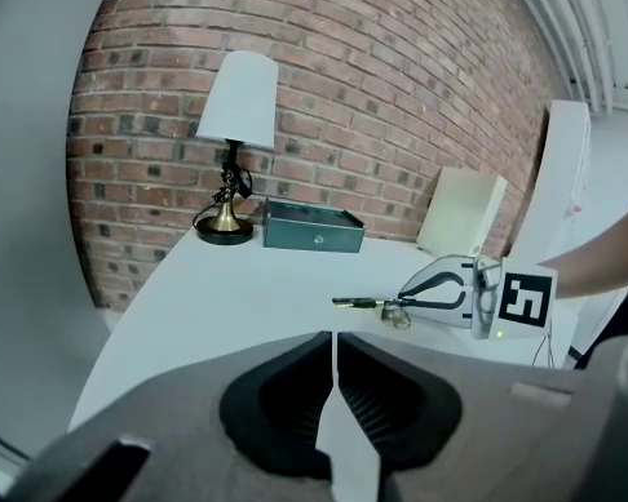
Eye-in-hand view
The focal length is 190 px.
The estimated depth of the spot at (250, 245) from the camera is 42 centimeters.
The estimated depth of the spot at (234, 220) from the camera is 43 centimeters.
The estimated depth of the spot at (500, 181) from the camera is 40 centimeters.
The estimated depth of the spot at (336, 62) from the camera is 39 centimeters.
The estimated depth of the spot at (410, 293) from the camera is 26 centimeters.
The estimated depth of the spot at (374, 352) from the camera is 8 centimeters.
